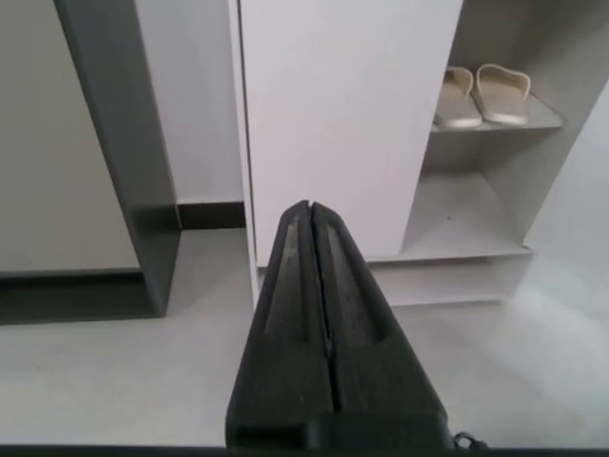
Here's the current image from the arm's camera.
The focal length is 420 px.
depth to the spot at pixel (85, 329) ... 68.7 centimetres.
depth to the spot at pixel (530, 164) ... 67.2 centimetres.
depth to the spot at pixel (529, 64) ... 67.5 centimetres.
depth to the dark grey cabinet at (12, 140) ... 47.7 centimetres.
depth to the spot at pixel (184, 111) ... 73.6 centimetres.
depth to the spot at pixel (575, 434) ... 60.5 centimetres.
